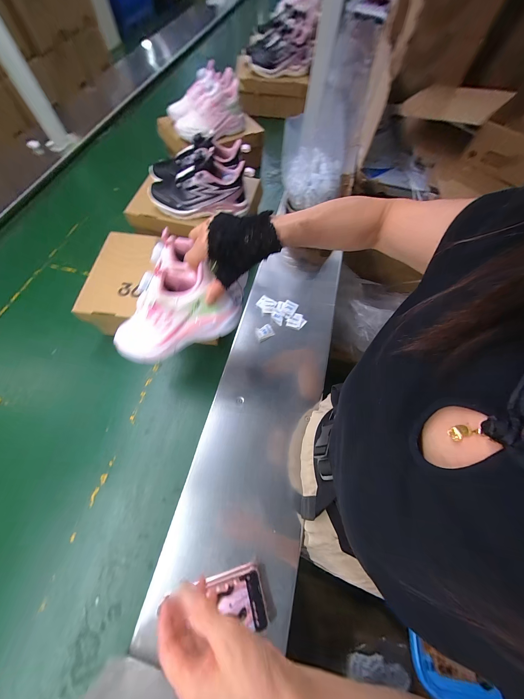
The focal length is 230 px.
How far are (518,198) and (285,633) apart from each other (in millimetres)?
649

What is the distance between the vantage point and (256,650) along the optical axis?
0.200 meters

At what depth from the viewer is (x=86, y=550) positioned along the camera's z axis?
0.418m

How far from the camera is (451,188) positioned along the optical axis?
86.6 centimetres

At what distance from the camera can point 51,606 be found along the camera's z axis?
0.387 meters

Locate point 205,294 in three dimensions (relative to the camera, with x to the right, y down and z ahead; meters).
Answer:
(-0.078, -0.076, 0.319)

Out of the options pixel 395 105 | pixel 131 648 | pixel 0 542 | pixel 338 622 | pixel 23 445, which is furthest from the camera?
pixel 395 105

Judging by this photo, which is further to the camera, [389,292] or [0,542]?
[389,292]

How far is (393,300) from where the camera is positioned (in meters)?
1.016

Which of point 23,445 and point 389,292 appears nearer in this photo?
point 23,445

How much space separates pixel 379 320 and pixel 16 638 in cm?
106.1

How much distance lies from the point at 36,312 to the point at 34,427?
0.946ft

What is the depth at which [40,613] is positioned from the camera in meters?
0.382

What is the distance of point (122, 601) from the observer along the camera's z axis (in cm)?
39.4

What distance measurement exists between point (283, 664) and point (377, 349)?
0.306 meters

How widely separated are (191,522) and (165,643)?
0.656 feet

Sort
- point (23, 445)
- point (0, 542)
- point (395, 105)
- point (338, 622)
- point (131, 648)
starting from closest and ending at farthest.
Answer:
point (131, 648) → point (0, 542) → point (23, 445) → point (338, 622) → point (395, 105)

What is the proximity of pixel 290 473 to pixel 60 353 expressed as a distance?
0.628 meters

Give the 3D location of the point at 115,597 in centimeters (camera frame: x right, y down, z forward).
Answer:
(-25.2, 42.7, 39.6)

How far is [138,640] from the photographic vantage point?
1.197ft

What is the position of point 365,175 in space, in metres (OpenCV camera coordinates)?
(0.383, -0.644, 0.850)

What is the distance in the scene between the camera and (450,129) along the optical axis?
887 mm

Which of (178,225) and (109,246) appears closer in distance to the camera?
(109,246)
